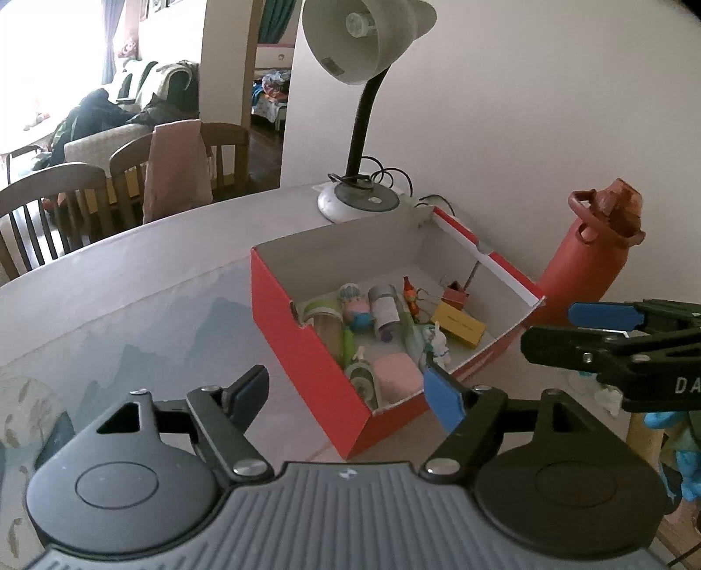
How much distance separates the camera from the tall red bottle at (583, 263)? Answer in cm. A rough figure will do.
about 34 cm
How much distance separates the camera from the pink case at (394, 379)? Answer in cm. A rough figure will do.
about 33 cm
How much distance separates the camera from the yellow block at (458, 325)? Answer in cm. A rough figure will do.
about 38 cm
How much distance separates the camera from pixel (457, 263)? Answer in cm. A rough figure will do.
about 44 cm
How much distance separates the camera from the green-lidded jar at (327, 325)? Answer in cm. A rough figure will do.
about 35 cm
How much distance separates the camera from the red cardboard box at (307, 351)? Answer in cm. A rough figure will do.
about 27 cm
